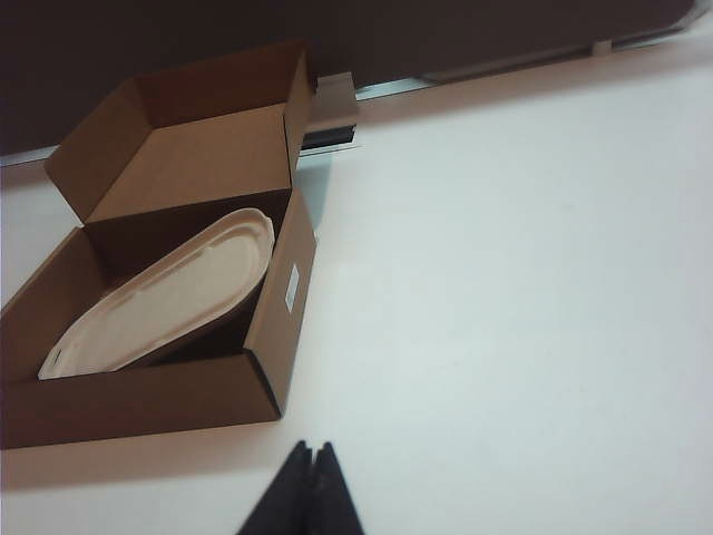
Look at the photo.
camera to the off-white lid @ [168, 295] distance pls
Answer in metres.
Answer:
0.38m
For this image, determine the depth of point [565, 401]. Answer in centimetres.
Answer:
28cm
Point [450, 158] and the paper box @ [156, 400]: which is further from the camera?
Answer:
point [450, 158]
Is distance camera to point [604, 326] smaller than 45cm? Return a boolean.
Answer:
true
